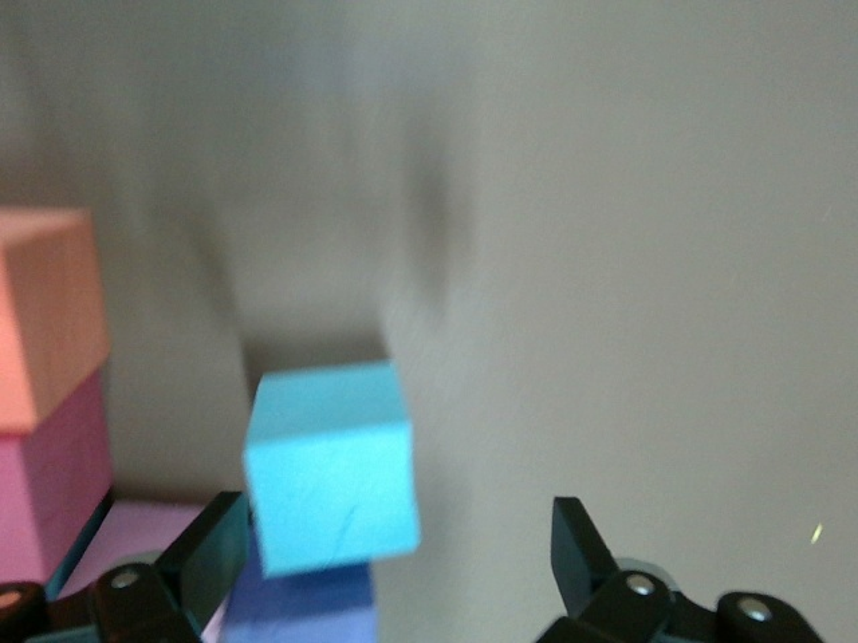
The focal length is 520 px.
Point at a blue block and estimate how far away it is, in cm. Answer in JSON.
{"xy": [329, 434], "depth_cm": 17.2}
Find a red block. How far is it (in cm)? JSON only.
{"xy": [55, 469], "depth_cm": 18.9}
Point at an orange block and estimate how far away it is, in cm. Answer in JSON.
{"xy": [55, 342], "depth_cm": 17.8}
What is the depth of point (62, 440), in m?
0.193
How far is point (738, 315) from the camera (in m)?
0.271
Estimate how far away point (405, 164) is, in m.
0.216
